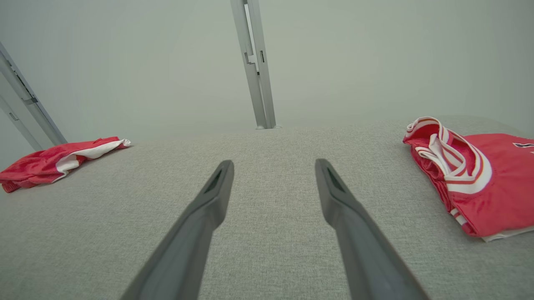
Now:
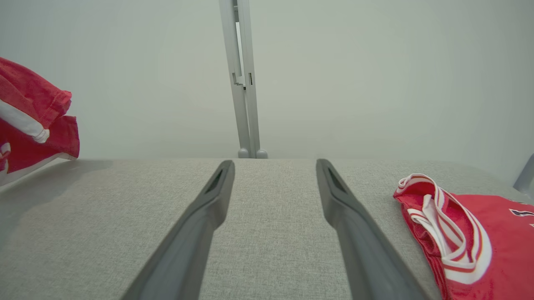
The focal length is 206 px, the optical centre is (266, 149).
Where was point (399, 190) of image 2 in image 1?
[407, 134]
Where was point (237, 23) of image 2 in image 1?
[245, 5]
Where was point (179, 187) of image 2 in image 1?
[210, 152]
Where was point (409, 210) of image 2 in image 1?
[416, 148]
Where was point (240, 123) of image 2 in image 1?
[255, 101]
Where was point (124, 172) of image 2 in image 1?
[160, 147]
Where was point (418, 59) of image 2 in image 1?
[426, 20]
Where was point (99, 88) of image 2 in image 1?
[123, 80]
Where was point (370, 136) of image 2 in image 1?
[383, 102]
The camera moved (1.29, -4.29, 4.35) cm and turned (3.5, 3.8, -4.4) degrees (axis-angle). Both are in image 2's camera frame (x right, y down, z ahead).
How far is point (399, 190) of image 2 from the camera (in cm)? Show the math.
Match in image 1: (407, 134)
Lens distortion: small
Corrected for the turn = (407, 134) rotated by (-3.5, -3.8, 4.4) degrees = (388, 157)
Parallax in y = 157 - 190 = -33 px
Pixels from centre = 157 - 149 = 8 px
Depth = (focal length * move down - pixels from centre * move ahead) / parallax = (206 * (-4.29) - 8 * 4.35) / (-33) = (-883.74 - 34.8) / (-33) = -918.54 / (-33) = 27.8 cm
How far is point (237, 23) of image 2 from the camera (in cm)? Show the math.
Match in image 1: (245, 5)
Lens distortion: small
Corrected for the turn = (245, 5) rotated by (-3.5, -3.8, 4.4) degrees = (243, 20)
Parallax in x = 243 - 237 = 6 px, too small to triangulate
Depth: about 57.9 cm
